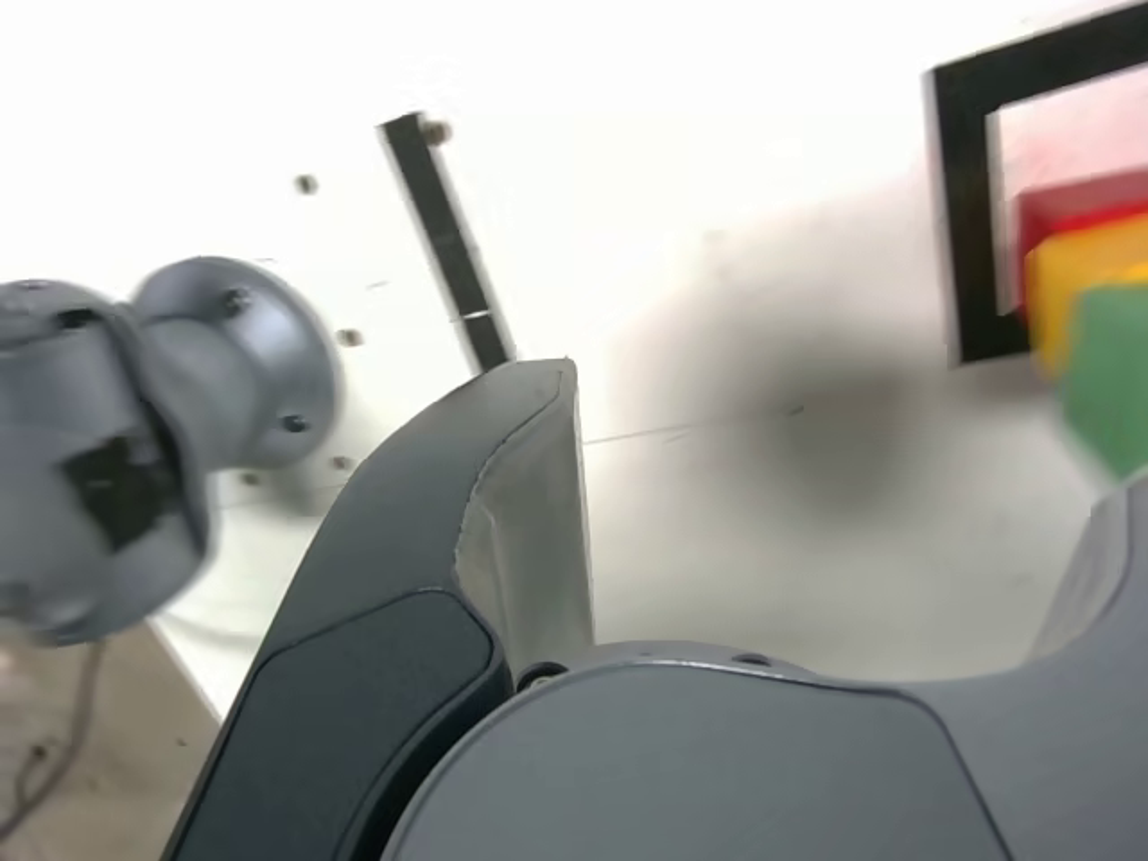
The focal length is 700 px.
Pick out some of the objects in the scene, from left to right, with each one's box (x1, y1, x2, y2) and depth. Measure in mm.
red block: [1013, 167, 1148, 310]; 223 mm
yellow block: [1026, 215, 1148, 377]; 192 mm

